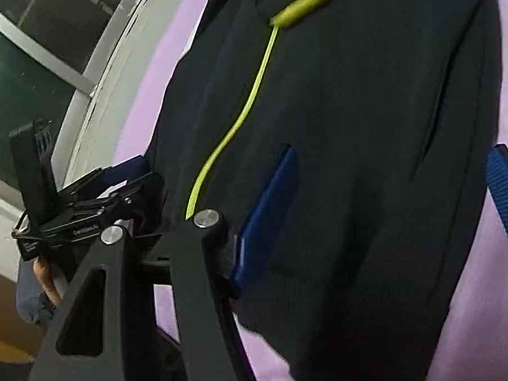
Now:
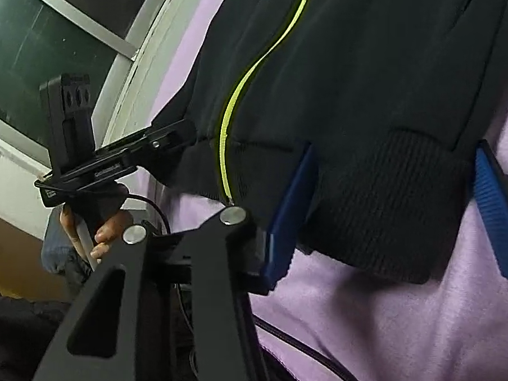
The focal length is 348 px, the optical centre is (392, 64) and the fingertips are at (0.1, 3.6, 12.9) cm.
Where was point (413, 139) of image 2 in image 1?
[387, 297]
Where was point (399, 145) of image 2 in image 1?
[372, 302]
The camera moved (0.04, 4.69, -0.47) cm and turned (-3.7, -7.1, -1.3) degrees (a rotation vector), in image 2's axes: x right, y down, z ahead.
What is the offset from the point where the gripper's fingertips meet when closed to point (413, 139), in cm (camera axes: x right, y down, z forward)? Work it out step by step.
Match in image 1: (387, 297)
Lens distortion: too large to triangulate
Estimated depth: about 11.7 cm
Right of the camera = (x - centre x) * depth / focal length = (413 - 392) * 11.7 / 348 = 0.7 cm
Down from the camera = (y - centre y) * depth / focal length = (139 - 64) * 11.7 / 348 = 2.5 cm
Offset = (right, down, depth) - fingertips = (0.7, 2.5, 11.7) - (0.1, 3.6, 12.9) = (0.6, -1.1, -1.2) cm
Between the fingers? maybe
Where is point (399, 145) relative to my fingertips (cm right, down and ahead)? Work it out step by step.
Match in image 1: (372, 302)
Lens distortion: too large to triangulate
Estimated depth: about 11.7 cm
Right of the camera = (x - centre x) * depth / focal length = (399 - 392) * 11.7 / 348 = 0.2 cm
Down from the camera = (y - centre y) * depth / focal length = (145 - 64) * 11.7 / 348 = 2.7 cm
Offset = (right, down, depth) - fingertips = (0.2, 2.7, 11.7) - (0.1, 3.6, 12.9) = (0.1, -0.9, -1.2) cm
Between the fingers? maybe
